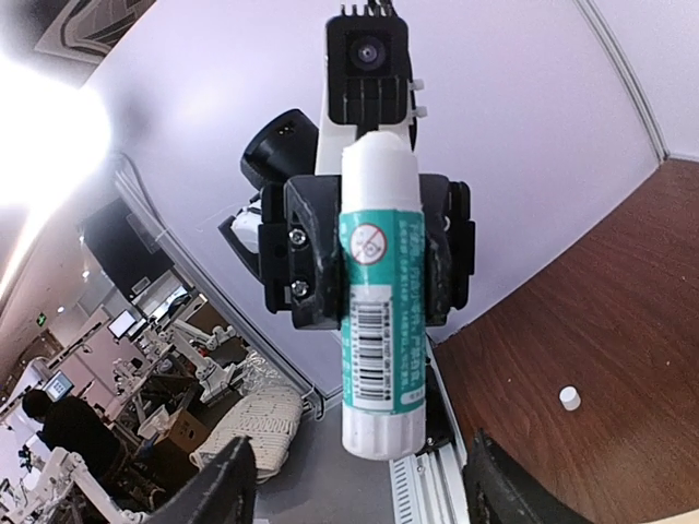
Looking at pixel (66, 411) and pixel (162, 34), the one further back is pixel (66, 411).
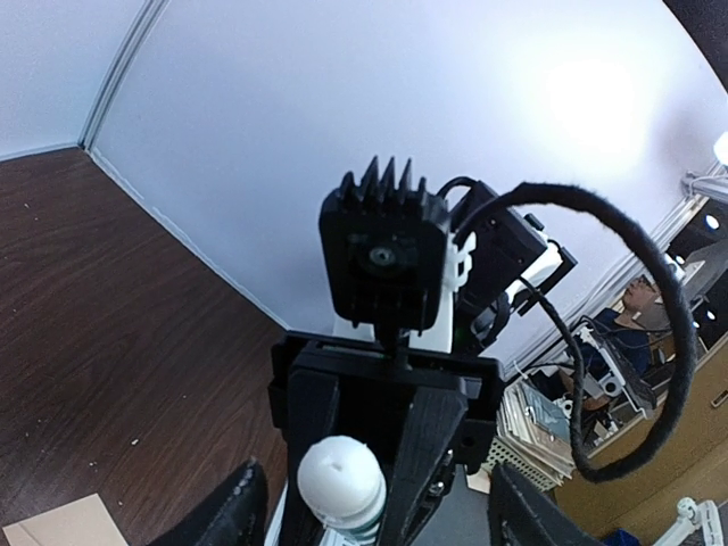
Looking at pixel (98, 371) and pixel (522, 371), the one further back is pixel (522, 371).
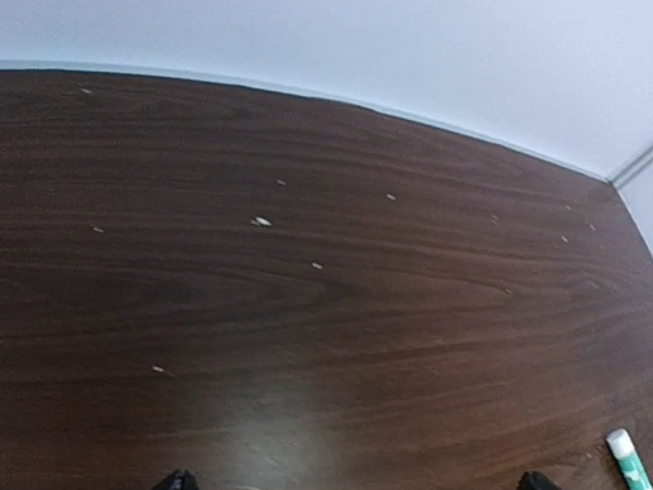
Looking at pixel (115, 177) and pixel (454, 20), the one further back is pixel (454, 20).
